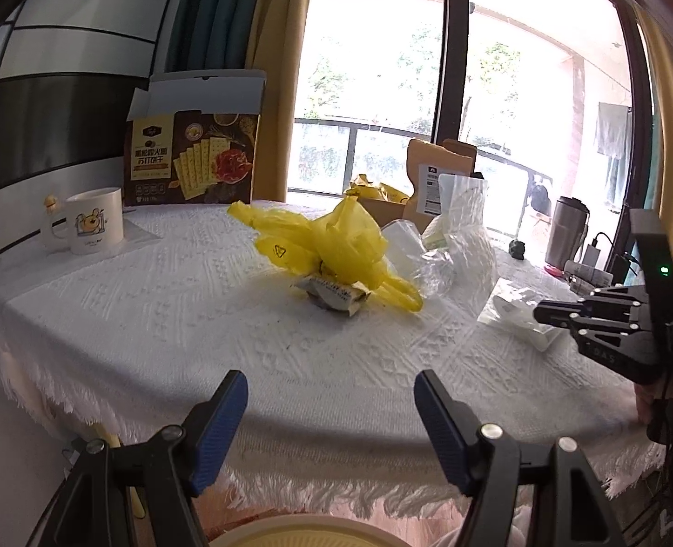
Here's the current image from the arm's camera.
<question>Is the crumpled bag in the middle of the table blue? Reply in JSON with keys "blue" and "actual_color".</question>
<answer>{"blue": false, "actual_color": "yellow"}</answer>
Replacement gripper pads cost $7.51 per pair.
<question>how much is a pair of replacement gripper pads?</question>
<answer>$7.51 per pair</answer>
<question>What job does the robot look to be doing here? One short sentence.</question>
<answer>It looks like it's clearing bags and wrappers off the table.</answer>
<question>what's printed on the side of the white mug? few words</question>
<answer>a cartoon bear</answer>
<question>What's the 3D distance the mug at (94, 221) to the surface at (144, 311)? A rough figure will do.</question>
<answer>212 mm</answer>
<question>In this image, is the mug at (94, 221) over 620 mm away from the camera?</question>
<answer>nope</answer>
